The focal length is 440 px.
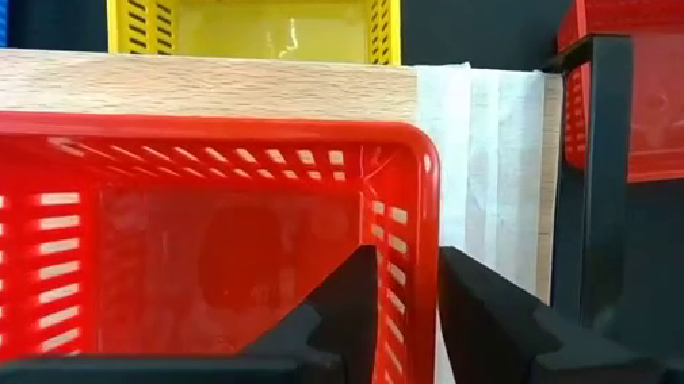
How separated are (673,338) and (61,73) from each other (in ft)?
1.239

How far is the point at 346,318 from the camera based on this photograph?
0.069 meters

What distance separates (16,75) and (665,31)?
352 mm

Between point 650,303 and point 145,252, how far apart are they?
31.6cm

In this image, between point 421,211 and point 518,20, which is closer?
point 421,211

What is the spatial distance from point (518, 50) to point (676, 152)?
0.419ft

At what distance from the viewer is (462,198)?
0.456ft

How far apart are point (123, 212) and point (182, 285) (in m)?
0.037

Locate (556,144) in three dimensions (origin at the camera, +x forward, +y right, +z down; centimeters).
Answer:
(13.6, 6.9, -1.5)

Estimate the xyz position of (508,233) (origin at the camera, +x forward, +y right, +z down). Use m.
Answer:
(0.139, 0.054, 0.013)

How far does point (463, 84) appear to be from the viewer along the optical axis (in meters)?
0.138

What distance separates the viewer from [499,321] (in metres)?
0.066

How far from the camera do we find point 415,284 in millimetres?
92

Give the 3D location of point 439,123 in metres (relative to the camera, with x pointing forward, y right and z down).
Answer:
(0.139, 0.031, -0.022)

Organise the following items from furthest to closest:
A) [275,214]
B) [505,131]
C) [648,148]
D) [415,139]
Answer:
[648,148] > [275,214] > [505,131] > [415,139]

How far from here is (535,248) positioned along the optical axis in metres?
0.138

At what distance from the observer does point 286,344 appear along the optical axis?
61 millimetres

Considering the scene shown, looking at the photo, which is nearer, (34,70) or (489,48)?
(34,70)

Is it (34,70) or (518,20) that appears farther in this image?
(518,20)

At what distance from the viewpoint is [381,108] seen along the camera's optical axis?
0.139m

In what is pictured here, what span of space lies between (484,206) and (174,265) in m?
0.124

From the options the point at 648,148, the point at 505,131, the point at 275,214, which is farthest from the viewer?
the point at 648,148

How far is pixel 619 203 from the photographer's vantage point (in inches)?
4.32
